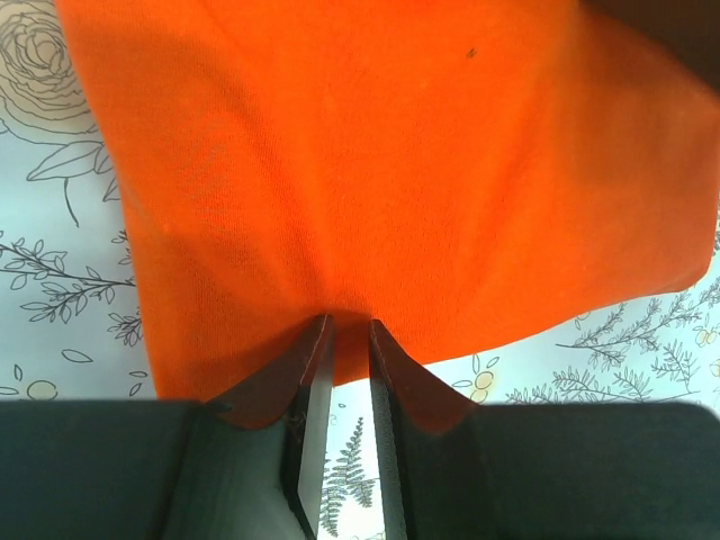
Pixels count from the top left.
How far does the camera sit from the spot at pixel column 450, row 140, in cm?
14.1 cm
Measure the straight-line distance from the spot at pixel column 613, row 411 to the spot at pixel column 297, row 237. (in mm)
108 mm
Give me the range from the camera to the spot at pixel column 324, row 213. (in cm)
13.4 cm
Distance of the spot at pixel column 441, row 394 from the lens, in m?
0.082 m
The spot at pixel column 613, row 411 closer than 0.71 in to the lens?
no
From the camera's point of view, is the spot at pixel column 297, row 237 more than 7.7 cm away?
yes
